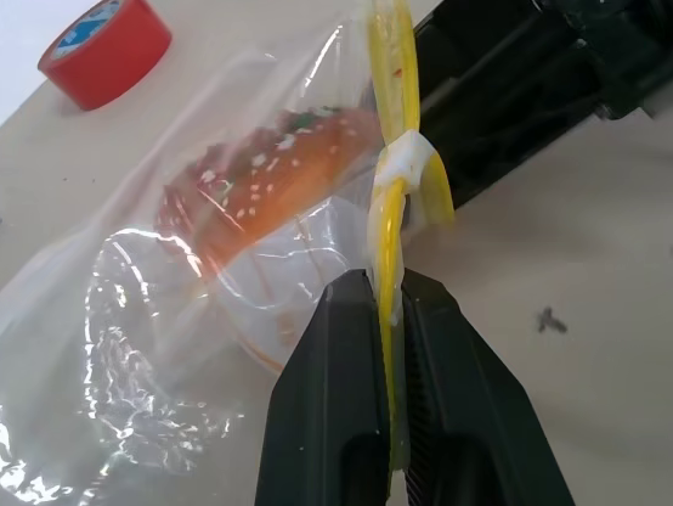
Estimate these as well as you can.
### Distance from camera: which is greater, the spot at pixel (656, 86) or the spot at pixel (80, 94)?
the spot at pixel (80, 94)

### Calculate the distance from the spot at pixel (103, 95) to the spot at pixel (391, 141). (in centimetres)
41 centimetres

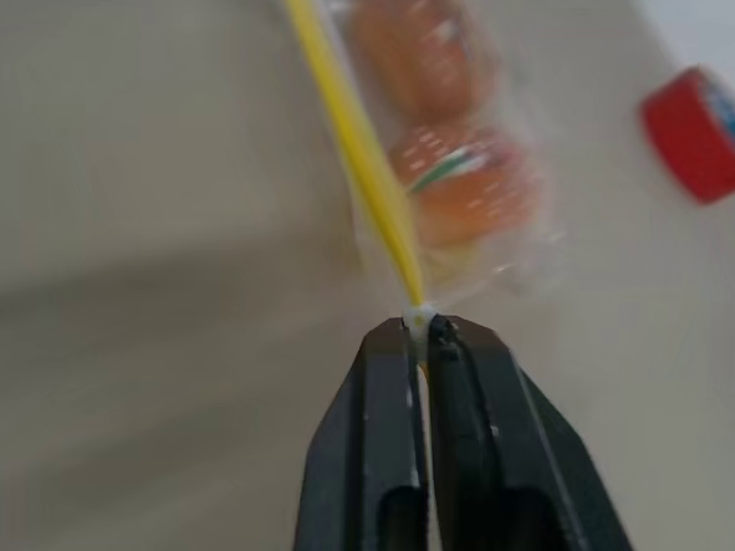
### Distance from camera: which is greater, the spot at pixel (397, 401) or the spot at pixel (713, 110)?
the spot at pixel (713, 110)

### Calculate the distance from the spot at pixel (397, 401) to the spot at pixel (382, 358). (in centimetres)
1 centimetre

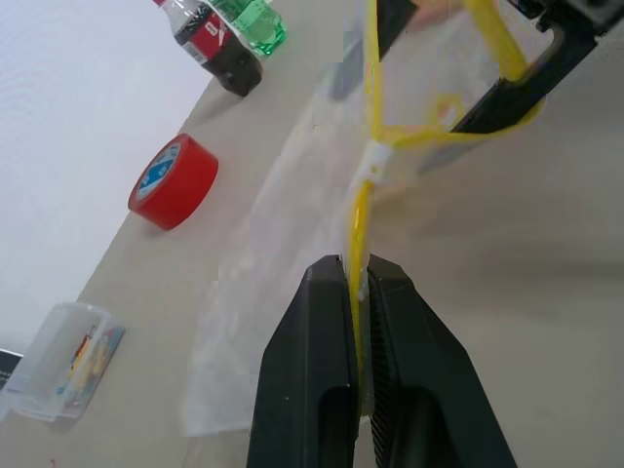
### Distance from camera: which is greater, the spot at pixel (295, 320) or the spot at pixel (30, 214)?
the spot at pixel (30, 214)

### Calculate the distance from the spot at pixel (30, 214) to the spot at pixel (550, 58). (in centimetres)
76 centimetres

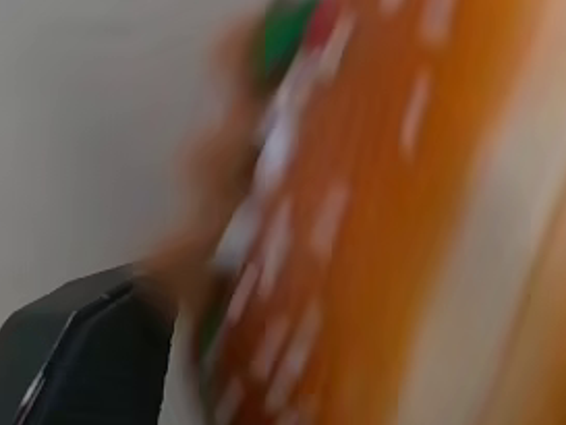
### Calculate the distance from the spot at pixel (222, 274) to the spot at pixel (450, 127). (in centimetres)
3 centimetres

